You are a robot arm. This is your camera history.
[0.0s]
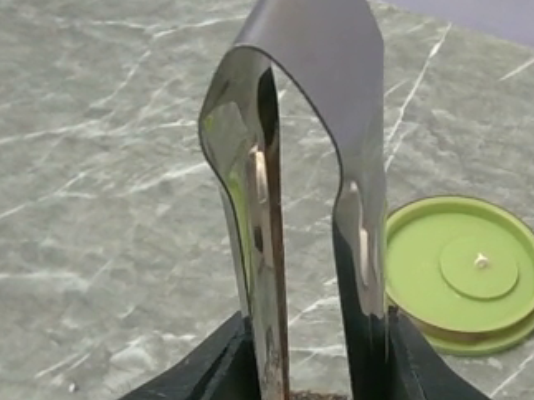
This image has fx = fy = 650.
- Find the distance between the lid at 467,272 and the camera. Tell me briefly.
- Somewhere near 375 mm.
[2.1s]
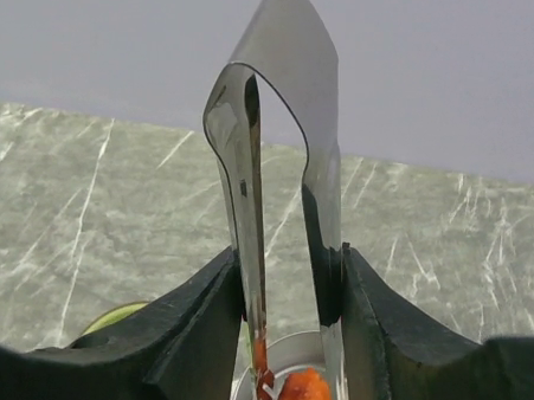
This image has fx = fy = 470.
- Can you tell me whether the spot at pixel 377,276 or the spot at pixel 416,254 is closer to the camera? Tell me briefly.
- Should be the spot at pixel 377,276.
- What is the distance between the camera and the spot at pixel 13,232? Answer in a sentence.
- Its depth is about 454 mm.
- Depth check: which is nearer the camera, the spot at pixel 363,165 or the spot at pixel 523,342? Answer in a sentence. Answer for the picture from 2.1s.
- I'd say the spot at pixel 523,342.
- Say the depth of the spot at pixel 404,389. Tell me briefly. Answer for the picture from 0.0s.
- 97 mm or so.
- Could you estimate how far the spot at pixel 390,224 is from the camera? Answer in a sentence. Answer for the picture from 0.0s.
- It's about 401 mm away.
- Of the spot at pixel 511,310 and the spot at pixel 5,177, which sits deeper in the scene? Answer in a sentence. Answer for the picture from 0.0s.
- It would be the spot at pixel 5,177.
